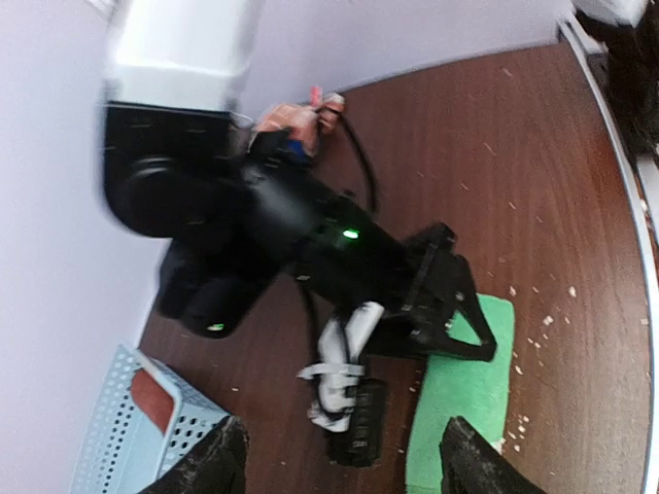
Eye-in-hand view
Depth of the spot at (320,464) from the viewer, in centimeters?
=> ~28 cm
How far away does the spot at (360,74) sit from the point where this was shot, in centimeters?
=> ~57 cm
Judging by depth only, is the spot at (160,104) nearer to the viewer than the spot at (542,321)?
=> yes
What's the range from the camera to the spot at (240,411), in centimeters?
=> ~36 cm
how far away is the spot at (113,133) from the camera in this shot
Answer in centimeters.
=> ~11 cm
